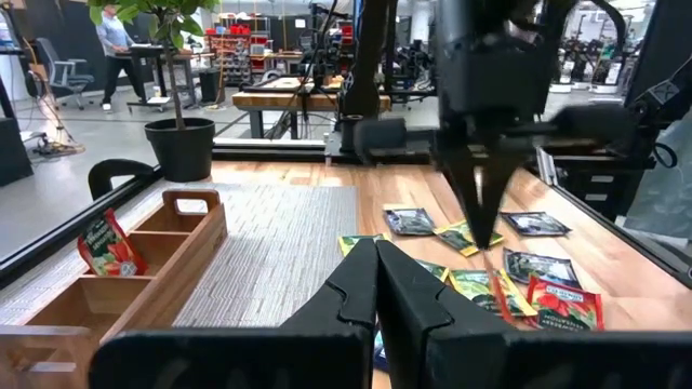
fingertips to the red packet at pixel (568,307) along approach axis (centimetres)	18.5
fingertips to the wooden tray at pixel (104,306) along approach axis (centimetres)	15.6
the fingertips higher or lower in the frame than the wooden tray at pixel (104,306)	higher
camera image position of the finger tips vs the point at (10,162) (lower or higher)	lower
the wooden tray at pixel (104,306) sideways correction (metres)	left 0.226
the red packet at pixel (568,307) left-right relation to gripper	right
